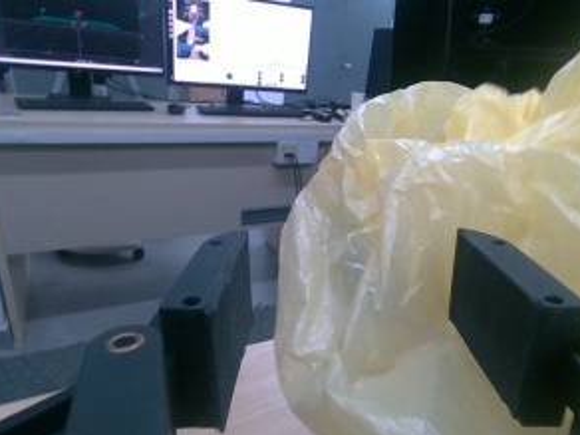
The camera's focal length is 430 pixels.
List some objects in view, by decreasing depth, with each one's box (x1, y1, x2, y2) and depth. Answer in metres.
1. black speaker: [363, 28, 393, 99]; 2.254 m
2. computer monitor: [165, 0, 314, 105]; 1.728 m
3. black keyboard: [197, 103, 306, 117]; 1.722 m
4. black keyboard: [16, 95, 153, 111]; 1.483 m

